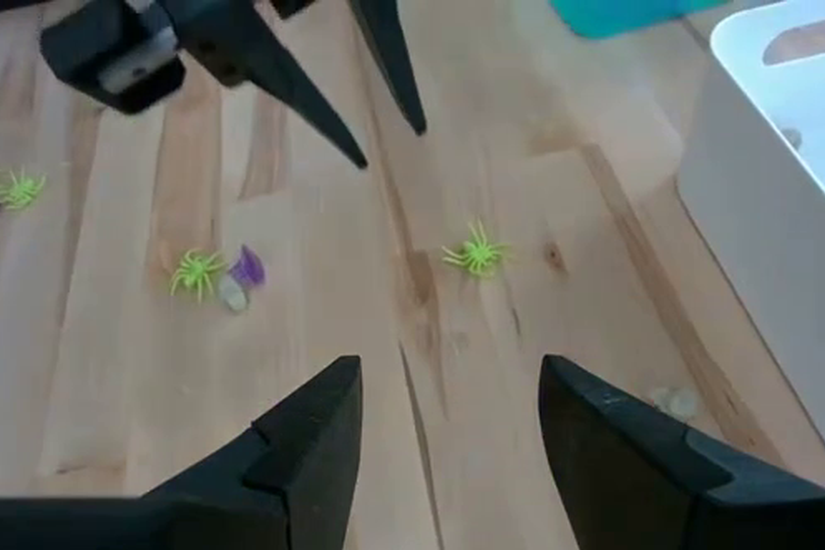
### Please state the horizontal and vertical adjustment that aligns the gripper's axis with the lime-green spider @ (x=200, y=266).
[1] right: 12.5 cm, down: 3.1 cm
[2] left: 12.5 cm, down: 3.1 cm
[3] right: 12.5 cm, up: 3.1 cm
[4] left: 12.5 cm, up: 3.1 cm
[2]

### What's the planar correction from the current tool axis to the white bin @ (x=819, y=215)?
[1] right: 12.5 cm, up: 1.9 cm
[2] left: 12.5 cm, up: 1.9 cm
[1]

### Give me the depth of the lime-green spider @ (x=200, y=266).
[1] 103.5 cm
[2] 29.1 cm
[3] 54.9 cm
[2]

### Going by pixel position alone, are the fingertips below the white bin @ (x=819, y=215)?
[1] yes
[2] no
[1]

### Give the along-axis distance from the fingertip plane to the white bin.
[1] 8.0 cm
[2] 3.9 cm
[1]

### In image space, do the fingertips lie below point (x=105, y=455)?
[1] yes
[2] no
[2]

